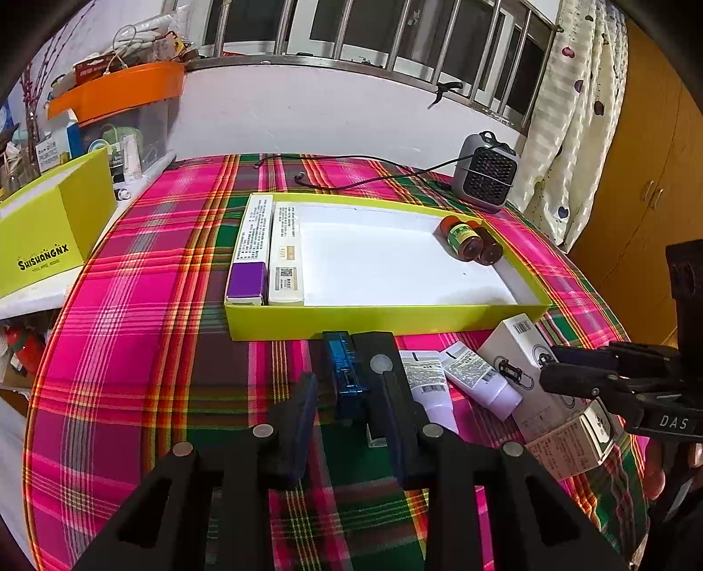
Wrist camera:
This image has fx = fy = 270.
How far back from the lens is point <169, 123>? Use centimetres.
42 centimetres
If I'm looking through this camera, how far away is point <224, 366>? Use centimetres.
15 centimetres
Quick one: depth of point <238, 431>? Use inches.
5 inches
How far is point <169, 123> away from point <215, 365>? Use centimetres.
64 centimetres
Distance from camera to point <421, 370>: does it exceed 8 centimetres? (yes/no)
Yes
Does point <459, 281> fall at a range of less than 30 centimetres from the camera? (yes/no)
Yes
